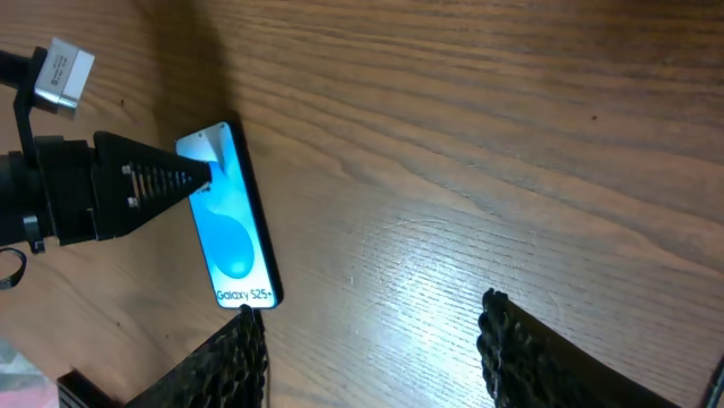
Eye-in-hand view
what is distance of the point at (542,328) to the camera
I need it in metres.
Approx. 0.075 metres
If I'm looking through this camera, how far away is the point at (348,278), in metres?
Approx. 0.270 metres
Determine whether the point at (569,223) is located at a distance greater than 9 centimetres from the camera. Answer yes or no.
Yes
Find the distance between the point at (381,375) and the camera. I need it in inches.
Approx. 10.7 inches
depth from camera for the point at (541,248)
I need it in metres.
Approx. 0.205 metres
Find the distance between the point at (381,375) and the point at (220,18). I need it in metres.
Approx. 0.300 metres
